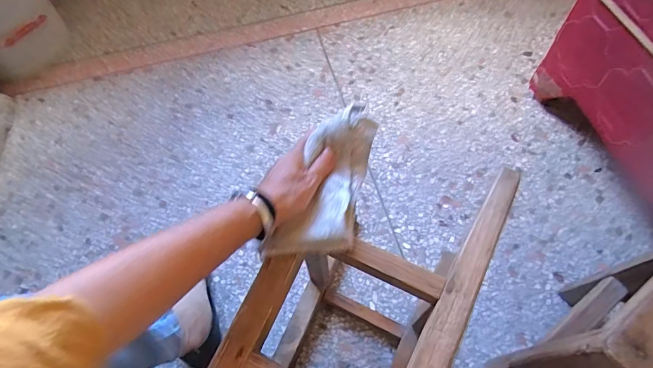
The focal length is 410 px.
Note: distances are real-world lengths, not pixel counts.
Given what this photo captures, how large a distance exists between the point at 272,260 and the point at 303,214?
56 mm

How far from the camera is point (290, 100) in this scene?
92.9 centimetres

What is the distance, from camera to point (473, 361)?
2.157 feet

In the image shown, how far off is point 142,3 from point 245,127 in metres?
0.53

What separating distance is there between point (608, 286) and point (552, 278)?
187 millimetres

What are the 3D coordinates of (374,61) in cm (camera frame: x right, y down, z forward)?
(11.5, -29.4, 98.5)

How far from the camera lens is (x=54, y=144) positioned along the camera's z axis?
90.9 centimetres

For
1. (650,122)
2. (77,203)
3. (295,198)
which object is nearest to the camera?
(295,198)

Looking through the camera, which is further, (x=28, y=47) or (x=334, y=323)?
(x=28, y=47)

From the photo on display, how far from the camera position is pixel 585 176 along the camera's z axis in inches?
31.71

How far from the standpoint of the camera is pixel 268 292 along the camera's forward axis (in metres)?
0.41

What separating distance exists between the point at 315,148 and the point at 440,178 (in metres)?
0.45

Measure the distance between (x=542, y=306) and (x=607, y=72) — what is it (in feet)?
1.33

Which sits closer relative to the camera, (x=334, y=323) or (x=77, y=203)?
(x=334, y=323)

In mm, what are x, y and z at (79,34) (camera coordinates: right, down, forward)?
(-643, -389, 1065)

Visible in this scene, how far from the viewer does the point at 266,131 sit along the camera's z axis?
0.89 m

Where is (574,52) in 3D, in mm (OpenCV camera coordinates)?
(447, -237, 738)

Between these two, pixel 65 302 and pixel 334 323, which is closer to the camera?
pixel 65 302

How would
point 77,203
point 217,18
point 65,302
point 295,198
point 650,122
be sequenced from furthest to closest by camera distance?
point 217,18, point 77,203, point 650,122, point 295,198, point 65,302

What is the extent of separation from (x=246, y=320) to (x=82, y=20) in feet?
3.46

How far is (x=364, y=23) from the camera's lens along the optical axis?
1054mm

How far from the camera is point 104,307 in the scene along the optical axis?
0.852ft

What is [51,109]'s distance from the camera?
960 millimetres
